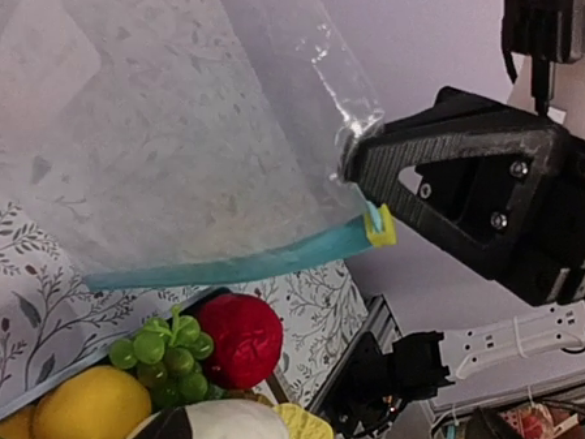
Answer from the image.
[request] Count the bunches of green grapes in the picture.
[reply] There is one bunch of green grapes.
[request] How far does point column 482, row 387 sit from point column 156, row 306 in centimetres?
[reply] roughly 65.8 centimetres
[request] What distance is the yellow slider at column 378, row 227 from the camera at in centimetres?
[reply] roughly 13.8 centimetres
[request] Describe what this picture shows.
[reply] A black robot gripper holds up a clear plastic bag with a teal strip and a yellow slider over a table with a leafy-patterned covering, where there are green grapes, a red round fruit and other produce, with a second robot arm nearby.
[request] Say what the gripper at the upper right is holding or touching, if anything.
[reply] A clear plastic zipper bag
